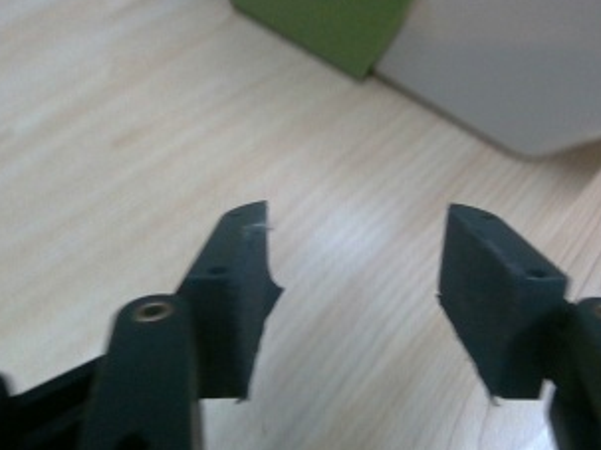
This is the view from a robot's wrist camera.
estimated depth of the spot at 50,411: 65 mm.
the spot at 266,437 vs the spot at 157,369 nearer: The spot at 157,369.
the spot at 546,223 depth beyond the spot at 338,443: 39 mm.
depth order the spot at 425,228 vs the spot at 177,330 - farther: The spot at 425,228.
